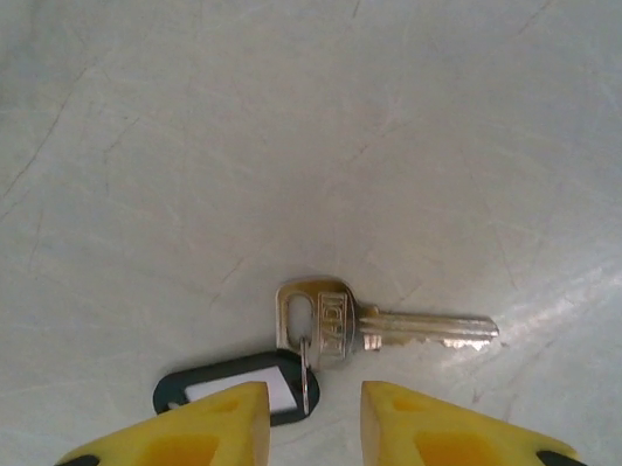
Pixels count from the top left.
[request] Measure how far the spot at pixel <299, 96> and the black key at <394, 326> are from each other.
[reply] around 5.8 centimetres
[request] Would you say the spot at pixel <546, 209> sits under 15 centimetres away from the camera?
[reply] yes
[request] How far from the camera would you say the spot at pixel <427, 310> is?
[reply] around 11.0 centimetres
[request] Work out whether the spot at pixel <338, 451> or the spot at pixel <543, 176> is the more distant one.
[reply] the spot at pixel <338, 451>
